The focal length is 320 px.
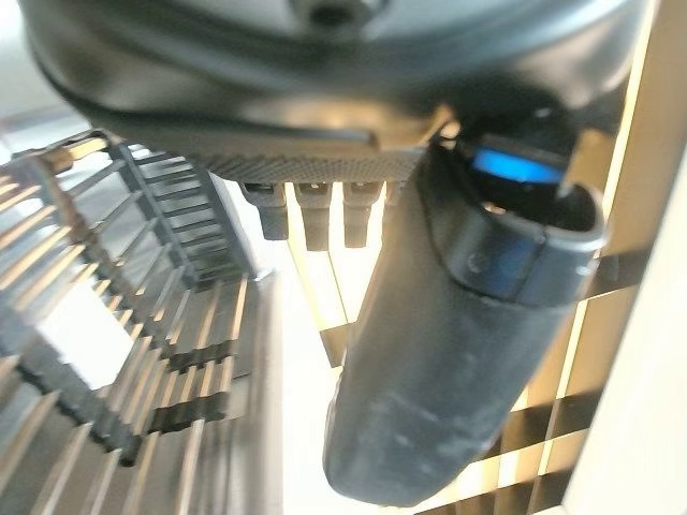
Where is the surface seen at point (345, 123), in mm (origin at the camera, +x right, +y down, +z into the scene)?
(-2, -24, 53)

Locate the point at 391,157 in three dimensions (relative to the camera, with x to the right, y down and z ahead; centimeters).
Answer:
(0.7, -2.5, 7.1)

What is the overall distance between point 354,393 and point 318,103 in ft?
0.191

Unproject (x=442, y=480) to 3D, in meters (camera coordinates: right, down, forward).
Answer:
(0.020, 0.049, 0.076)

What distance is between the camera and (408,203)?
0.198 ft

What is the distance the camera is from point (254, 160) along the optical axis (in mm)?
73

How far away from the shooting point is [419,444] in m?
0.071

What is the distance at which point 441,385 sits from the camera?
2.44 inches

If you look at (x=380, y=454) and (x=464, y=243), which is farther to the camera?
(x=380, y=454)

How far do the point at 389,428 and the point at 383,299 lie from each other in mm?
30

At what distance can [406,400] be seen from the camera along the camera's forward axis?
0.066m

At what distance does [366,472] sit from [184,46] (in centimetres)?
9.2

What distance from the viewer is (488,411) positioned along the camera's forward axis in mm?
64

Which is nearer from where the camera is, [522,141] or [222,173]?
[522,141]

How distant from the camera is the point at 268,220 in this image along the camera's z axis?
13.5 centimetres

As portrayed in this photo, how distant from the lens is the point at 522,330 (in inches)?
2.12

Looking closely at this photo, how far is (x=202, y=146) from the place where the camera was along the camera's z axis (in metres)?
0.061

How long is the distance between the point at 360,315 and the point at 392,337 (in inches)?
0.44

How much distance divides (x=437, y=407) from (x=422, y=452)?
15 mm

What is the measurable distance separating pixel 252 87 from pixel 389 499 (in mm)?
96

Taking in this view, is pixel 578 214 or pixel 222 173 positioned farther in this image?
pixel 222 173
